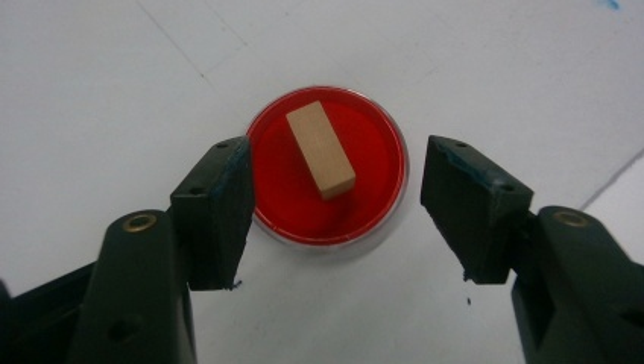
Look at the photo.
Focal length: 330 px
The range from the camera to the white desk at <91, 114> is 7 inches.
A string stretched from the white desk at <91, 114> to pixel <66, 243> would measure 3 inches.
The estimated depth of pixel <166, 231> from the camera is 3 inches.
